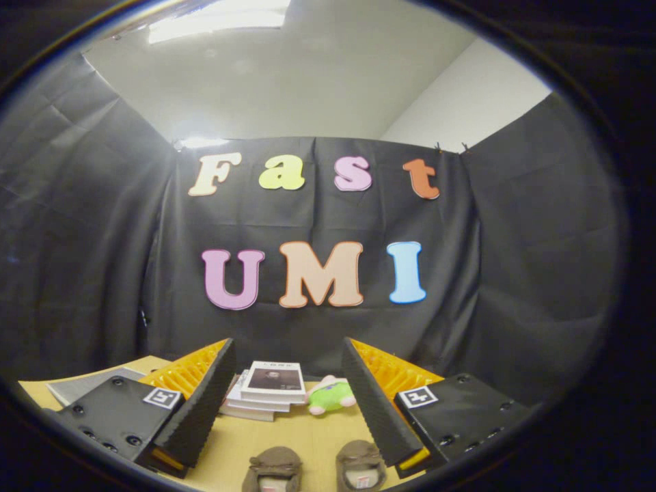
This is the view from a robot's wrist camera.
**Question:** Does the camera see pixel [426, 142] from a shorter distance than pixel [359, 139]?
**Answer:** no

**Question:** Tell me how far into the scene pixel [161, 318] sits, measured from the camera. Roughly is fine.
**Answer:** 79 centimeters

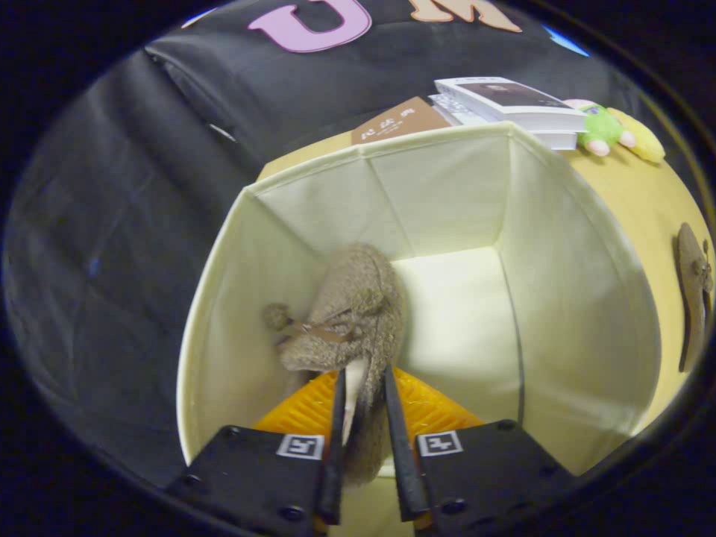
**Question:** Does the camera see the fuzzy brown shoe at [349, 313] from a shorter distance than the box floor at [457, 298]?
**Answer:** yes

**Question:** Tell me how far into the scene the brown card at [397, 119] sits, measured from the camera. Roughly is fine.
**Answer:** 35 centimeters

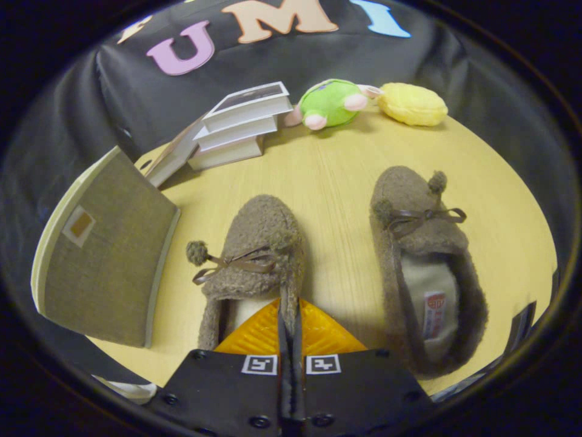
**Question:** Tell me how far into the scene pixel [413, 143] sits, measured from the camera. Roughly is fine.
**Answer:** 30 centimeters

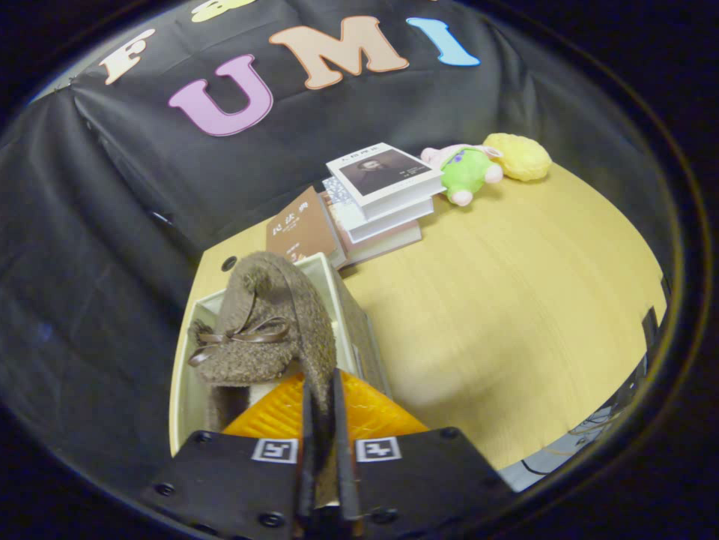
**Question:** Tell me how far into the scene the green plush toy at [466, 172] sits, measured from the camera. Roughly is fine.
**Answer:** 42 centimeters

